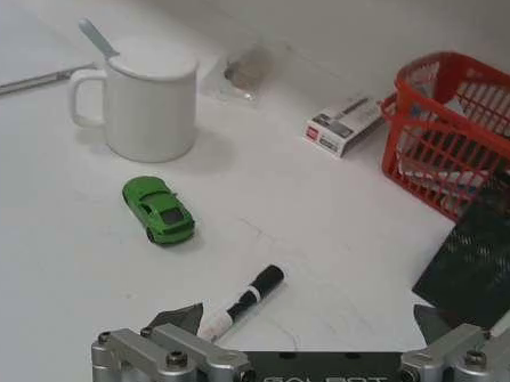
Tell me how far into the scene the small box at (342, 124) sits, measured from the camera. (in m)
Maybe 0.550m.
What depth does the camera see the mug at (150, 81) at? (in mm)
The camera is 394mm from the mug at (150, 81).
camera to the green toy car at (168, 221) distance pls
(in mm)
Depth: 369mm.
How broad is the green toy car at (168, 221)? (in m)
About 0.035m.
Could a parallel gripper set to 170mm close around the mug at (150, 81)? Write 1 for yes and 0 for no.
1
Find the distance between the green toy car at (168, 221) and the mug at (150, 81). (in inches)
About 5.0in.
